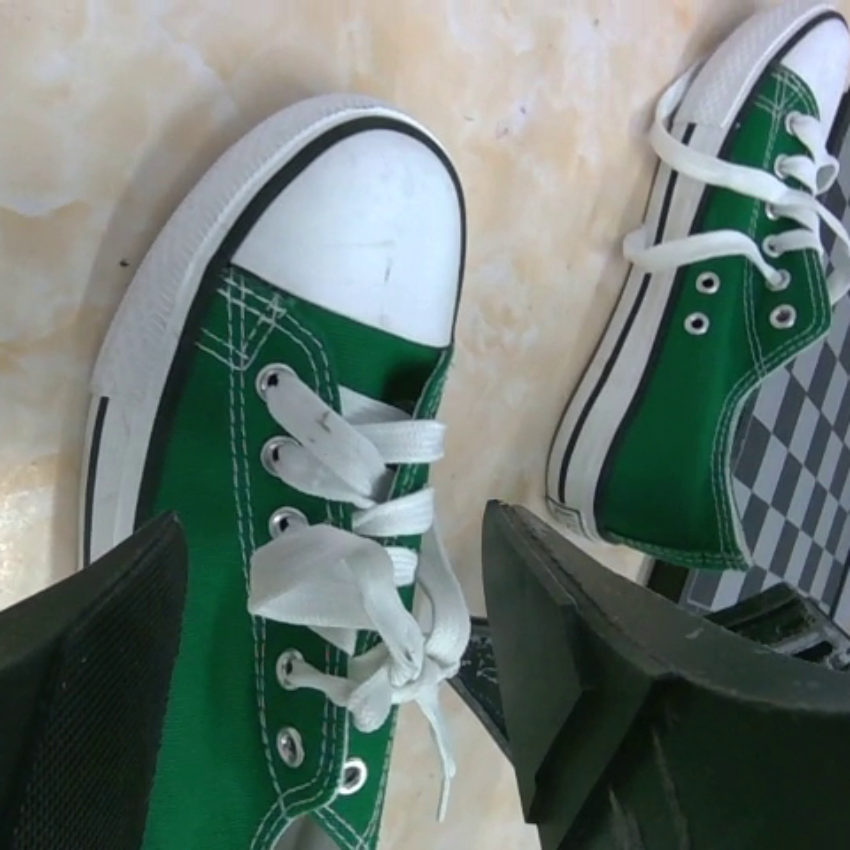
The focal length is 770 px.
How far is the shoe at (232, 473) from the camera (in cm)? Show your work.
True span ≈ 8.1 cm
Edge pixels: (88, 475), (428, 472)
Span in the image = sqrt((428 - 88)^2 + (475 - 472)^2) = 340 px
Distance from the camera = focal length * true span / span in the image = 770 * 8.1 / 340 = 18.3 cm
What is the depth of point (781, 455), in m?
0.457
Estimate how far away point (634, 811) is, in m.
0.074
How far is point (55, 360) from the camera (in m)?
0.178
